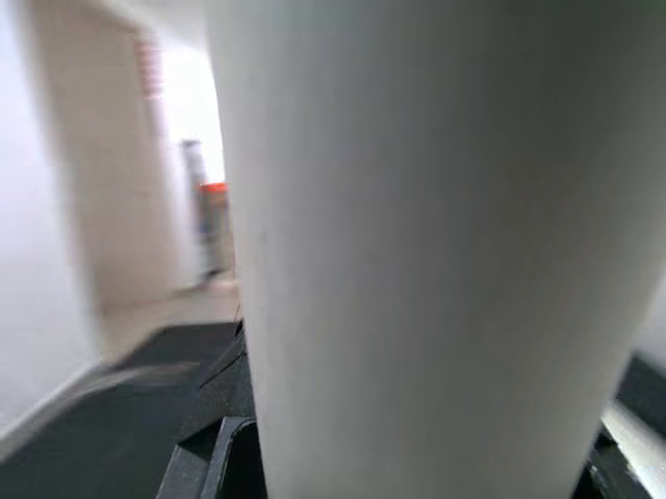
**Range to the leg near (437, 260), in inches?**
2 inches

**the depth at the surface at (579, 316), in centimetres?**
5 centimetres

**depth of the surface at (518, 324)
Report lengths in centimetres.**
5 centimetres

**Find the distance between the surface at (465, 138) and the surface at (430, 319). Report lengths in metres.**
0.02 metres

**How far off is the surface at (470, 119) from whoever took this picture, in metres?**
0.04 metres

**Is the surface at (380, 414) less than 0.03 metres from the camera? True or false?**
false

